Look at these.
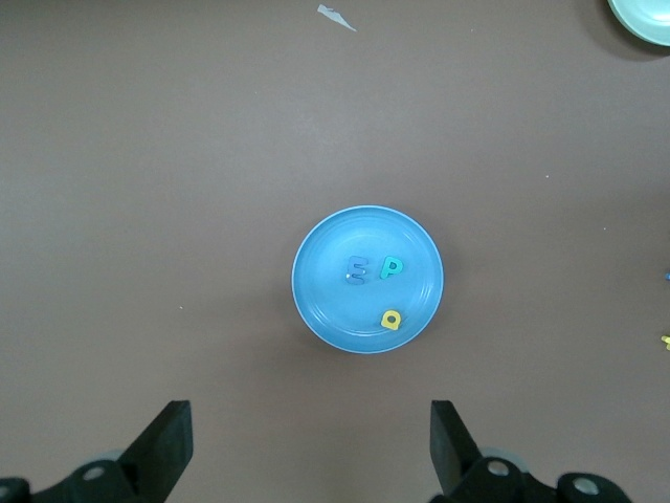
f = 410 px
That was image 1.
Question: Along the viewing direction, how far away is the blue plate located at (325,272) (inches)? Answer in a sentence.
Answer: The camera sees the blue plate located at (325,272) at a depth of 21 inches.

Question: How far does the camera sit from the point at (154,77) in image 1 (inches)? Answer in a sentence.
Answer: The point at (154,77) in image 1 has a depth from the camera of 20 inches.

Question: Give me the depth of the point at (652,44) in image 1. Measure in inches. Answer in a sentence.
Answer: The range from the camera to the point at (652,44) in image 1 is 20 inches.

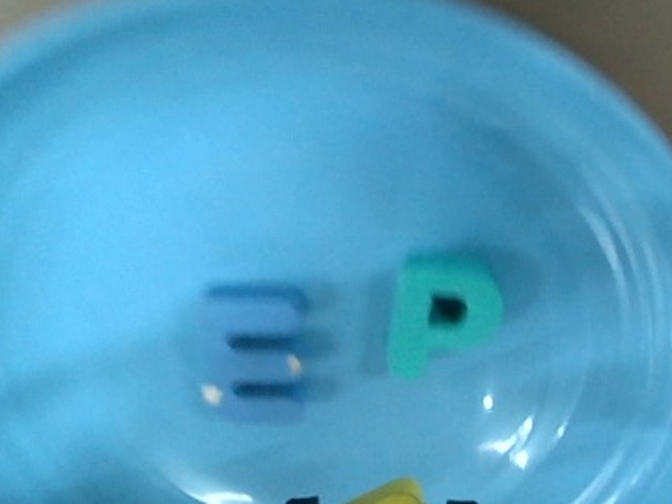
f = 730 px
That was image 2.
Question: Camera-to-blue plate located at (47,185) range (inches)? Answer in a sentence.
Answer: The blue plate located at (47,185) lies at roughly 6 inches from the camera.

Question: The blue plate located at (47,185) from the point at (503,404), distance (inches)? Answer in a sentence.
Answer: A straight line from the blue plate located at (47,185) to the point at (503,404) would be 5 inches long.

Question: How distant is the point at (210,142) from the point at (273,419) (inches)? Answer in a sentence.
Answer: The actual distance between the point at (273,419) and the point at (210,142) is close to 3 inches.

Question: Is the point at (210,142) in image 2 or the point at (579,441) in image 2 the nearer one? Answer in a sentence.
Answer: Of the point at (579,441) in image 2 and the point at (210,142) in image 2, the one nearer the lens is the point at (210,142) in image 2.

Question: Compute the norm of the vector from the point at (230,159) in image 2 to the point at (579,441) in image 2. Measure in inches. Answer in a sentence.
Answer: The estimated distance from the point at (579,441) in image 2 to the point at (230,159) in image 2 is 4 inches.

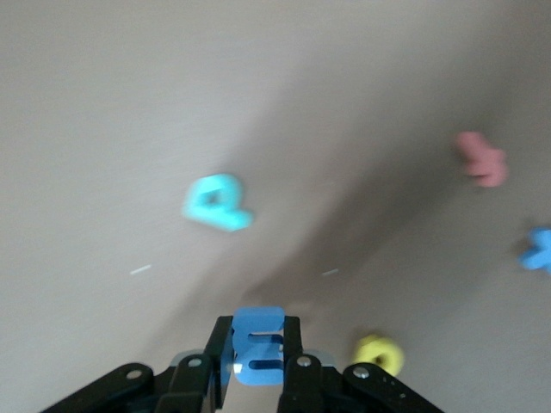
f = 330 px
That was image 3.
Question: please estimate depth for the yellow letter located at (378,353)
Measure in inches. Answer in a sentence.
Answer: The yellow letter located at (378,353) lies at roughly 8 inches from the camera.

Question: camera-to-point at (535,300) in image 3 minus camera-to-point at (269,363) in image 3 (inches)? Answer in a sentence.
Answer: Taking the point at (269,363) in image 3 as the reference, the point at (535,300) in image 3 is farther away by 2 inches.

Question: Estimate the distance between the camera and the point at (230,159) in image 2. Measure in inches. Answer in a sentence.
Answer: The estimated depth of the point at (230,159) in image 2 from the camera is 6 inches.

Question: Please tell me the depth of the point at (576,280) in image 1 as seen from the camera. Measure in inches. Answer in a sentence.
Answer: The point at (576,280) in image 1 sits 22 inches from the camera.

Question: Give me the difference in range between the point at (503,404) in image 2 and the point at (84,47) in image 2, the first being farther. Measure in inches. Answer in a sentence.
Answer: Measured from the camera, the point at (503,404) in image 2 sits behind the point at (84,47) in image 2 by 2 inches.

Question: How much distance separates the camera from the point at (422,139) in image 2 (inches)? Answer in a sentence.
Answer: Seen from the camera, the point at (422,139) in image 2 lies at a depth of 6 inches.

